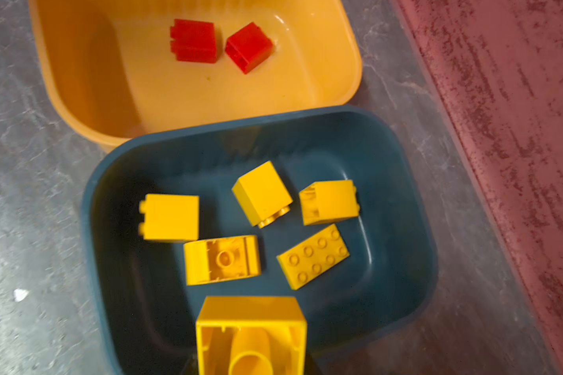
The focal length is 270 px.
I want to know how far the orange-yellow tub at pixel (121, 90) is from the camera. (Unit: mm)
About 244 millimeters from the camera.
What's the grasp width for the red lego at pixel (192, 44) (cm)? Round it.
Maybe 4 centimeters.
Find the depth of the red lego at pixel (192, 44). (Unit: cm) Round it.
Roughly 26 centimeters from the viewpoint.
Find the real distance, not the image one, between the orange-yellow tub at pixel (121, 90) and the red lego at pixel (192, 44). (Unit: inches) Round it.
roughly 3 inches
